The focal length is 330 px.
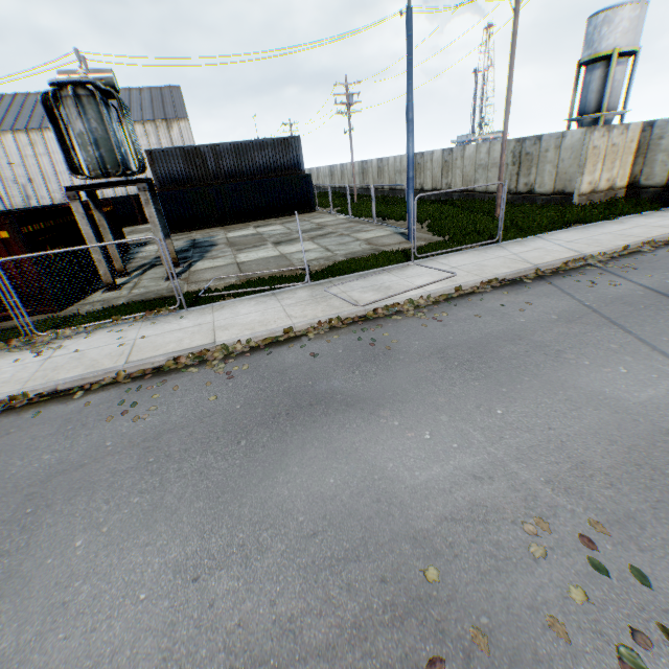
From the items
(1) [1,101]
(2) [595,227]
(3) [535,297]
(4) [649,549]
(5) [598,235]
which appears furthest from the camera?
(1) [1,101]

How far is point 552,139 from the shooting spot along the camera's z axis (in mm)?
17172

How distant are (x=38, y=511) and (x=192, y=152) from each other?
28.7m

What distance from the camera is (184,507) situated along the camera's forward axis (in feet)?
13.2

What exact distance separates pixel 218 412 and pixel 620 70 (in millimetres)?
43465

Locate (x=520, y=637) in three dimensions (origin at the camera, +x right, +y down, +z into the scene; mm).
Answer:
(1463, 2385, 2637)

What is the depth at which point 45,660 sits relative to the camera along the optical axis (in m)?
2.84

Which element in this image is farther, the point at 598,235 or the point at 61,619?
the point at 598,235

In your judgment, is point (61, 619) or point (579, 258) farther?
point (579, 258)

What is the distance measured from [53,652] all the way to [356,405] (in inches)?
161

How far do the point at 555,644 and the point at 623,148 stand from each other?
21992 millimetres

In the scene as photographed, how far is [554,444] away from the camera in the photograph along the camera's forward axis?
4.27 m

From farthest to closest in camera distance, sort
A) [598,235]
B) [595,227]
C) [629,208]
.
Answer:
[629,208]
[595,227]
[598,235]

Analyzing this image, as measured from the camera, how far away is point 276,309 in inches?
356

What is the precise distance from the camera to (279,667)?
263 cm

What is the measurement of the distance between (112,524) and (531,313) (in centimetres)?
848

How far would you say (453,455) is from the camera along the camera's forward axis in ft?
14.1

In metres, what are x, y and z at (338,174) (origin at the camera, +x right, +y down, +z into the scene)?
(0.49, -21.69, 45.22)

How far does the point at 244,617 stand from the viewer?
296cm

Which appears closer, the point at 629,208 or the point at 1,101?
the point at 629,208

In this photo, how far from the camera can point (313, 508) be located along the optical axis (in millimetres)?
3836

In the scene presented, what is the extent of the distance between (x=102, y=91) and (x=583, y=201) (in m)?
21.1

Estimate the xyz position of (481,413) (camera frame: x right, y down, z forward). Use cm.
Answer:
(216, 116, 492)
